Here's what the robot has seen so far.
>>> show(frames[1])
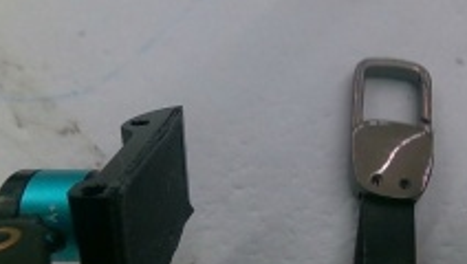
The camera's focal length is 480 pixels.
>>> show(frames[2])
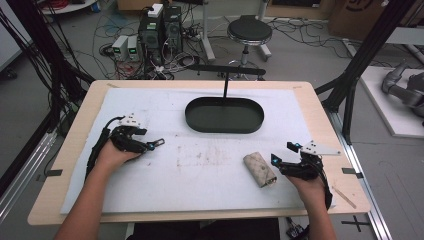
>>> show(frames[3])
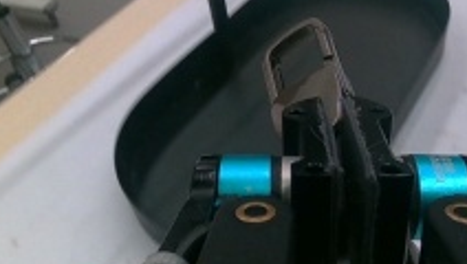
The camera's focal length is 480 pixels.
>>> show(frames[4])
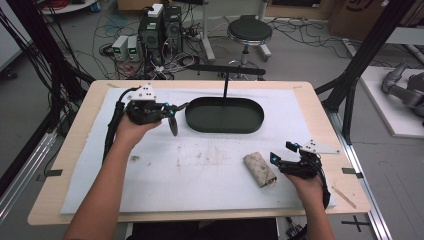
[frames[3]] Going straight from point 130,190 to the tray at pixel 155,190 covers 0.7 inches.
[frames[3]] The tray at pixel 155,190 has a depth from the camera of 12.1 inches.
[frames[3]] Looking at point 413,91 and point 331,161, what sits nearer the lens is point 331,161.
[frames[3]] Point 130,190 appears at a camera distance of 11.6 inches.
